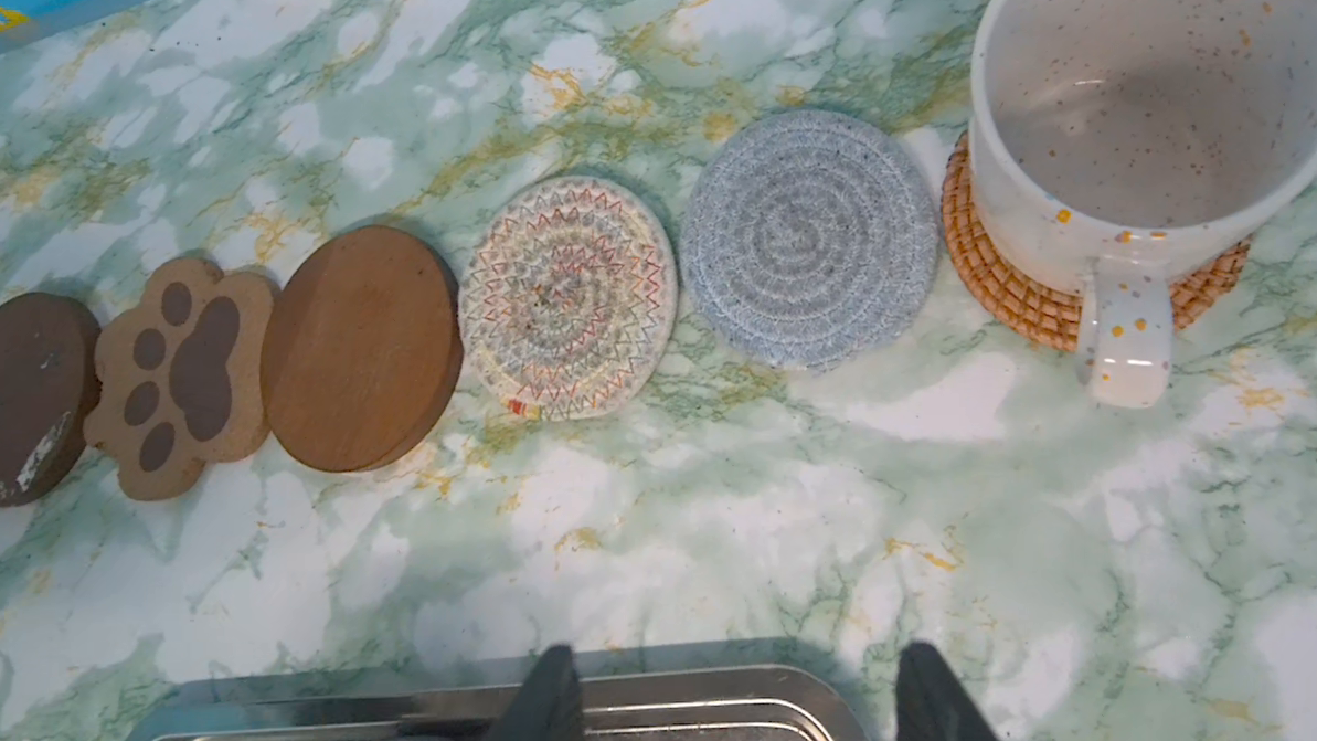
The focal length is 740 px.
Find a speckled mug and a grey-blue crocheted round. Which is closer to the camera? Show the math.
Speckled mug: pixel (1165, 51), depth: about 25.4 cm
Grey-blue crocheted round: pixel (811, 221), depth: about 30.9 cm
Depths: 25.4 < 30.9
Closer to the camera: speckled mug
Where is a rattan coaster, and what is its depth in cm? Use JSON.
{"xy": [1032, 309], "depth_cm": 27.8}
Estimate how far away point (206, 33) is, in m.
0.445
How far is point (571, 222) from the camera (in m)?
0.339
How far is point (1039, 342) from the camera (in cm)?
28.0
